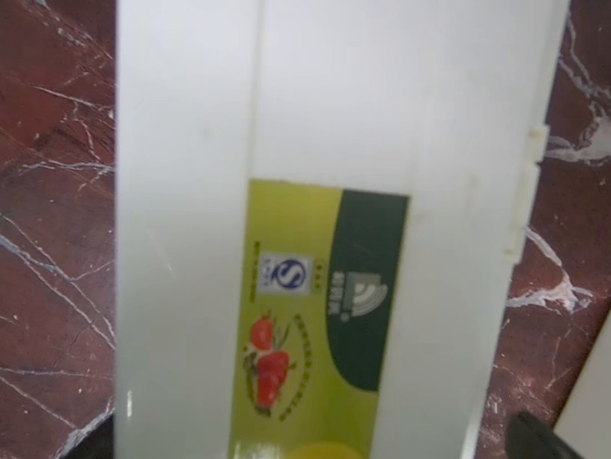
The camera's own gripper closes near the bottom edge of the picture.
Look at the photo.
Could you tell me the side and height adjustment to line the gripper up with the label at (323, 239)? Reply in plain English.
In the plane perpendicular to the gripper's axis, the tool must move to align with the label by 0.0 in right and 2.2 in up.

the depth at the label? Reply in plain English.
From where the picture was taken, the label is about 2.5 in away.

